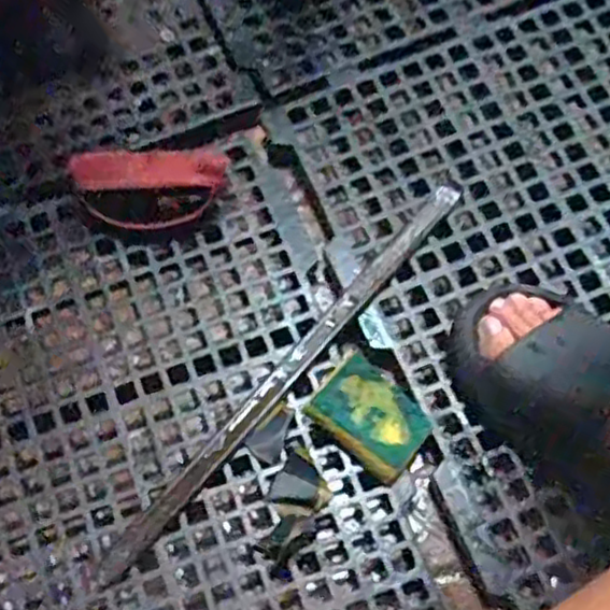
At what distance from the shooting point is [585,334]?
2.127 ft

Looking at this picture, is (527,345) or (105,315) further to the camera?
(105,315)

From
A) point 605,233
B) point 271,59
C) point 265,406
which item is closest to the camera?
point 265,406

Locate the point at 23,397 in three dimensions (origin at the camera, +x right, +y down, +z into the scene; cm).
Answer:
(-25.7, 8.4, 69.5)

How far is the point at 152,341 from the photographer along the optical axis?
72.4 centimetres

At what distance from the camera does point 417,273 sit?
0.74m

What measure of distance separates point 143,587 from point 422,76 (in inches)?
22.26

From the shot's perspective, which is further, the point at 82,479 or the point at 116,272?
the point at 116,272

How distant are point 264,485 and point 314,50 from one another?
45.0 cm

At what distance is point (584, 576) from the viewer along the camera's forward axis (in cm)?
62.5

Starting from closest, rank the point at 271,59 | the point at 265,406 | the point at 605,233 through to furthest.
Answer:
the point at 265,406, the point at 605,233, the point at 271,59

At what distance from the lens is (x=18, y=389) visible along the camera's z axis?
0.70 metres

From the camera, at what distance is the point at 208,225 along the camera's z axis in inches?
29.83

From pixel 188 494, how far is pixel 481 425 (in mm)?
260

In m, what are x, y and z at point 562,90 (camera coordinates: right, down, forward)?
(0.252, -0.205, 0.825)

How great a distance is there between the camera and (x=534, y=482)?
652 mm

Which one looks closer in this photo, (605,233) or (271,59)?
(605,233)

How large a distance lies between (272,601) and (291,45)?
1.817 feet

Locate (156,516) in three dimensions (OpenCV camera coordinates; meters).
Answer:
(-0.128, 0.181, 0.645)

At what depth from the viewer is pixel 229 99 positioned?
2.726ft

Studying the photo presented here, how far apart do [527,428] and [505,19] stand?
0.43 m

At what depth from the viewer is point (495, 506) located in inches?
25.63

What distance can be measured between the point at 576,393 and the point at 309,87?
40.6 cm
